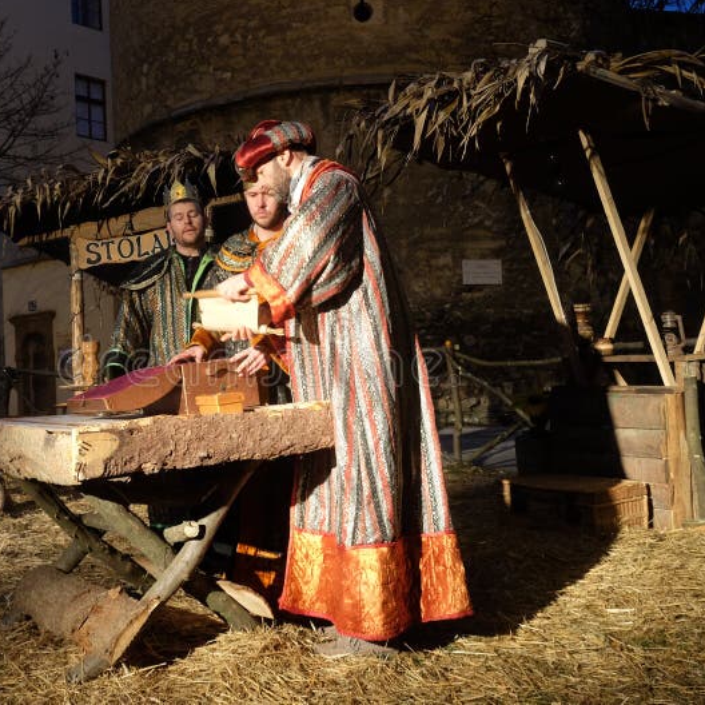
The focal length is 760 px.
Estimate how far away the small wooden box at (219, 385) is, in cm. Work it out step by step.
Opposite edges: (179, 391), (259, 383)
Real span ~ 26.7 cm
Span in the image = sqrt((259 - 179)**2 + (391 - 383)**2) = 80 px
Distance = focal length * real span / span in the image = 760 * 26.7 / 80 = 253.7 cm
